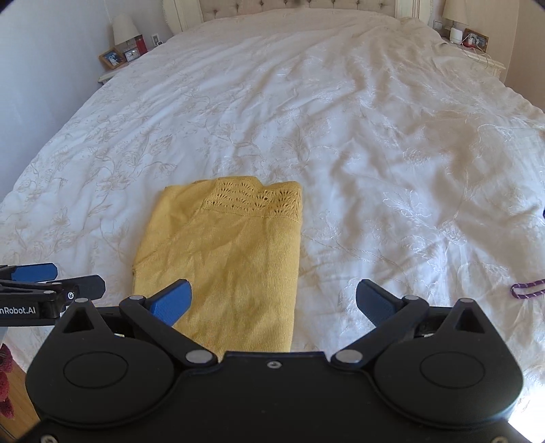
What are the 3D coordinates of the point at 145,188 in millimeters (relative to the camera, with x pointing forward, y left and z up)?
(395, 226, 65)

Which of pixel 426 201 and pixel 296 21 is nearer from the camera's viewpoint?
pixel 426 201

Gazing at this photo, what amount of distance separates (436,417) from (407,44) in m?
1.168

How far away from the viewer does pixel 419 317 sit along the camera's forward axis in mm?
73

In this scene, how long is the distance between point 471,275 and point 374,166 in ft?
0.720

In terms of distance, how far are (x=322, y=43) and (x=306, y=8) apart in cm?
68.2

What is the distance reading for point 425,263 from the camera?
0.261 m

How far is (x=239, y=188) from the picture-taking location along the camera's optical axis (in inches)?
13.70

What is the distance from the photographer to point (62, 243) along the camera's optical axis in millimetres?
345

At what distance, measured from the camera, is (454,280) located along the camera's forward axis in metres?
0.248

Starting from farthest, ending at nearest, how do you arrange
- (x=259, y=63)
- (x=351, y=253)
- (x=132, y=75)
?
(x=132, y=75) > (x=259, y=63) > (x=351, y=253)

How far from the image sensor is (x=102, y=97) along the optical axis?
0.688 m

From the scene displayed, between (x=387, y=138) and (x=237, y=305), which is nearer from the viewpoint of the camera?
(x=237, y=305)

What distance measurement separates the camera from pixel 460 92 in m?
0.501

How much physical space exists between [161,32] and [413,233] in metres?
2.106

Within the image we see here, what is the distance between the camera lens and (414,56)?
66.2 centimetres

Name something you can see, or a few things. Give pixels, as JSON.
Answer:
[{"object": "purple cord", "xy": [515, 292]}]

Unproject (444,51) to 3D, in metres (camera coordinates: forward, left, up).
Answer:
(0.699, -0.703, 0.734)
